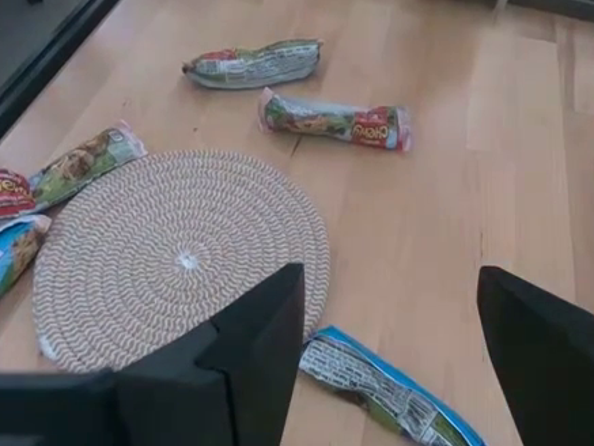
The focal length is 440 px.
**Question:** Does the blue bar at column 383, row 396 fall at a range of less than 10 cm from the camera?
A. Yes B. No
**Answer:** B

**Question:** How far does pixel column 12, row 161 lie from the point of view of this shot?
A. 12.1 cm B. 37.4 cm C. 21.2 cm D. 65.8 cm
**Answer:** B

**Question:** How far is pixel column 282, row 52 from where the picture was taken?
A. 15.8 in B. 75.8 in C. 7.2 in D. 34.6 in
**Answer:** A

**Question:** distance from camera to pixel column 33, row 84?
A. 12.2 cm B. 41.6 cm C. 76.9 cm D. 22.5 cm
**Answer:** B

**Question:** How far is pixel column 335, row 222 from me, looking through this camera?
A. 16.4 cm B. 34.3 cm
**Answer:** B

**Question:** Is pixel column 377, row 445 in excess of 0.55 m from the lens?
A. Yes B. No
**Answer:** B

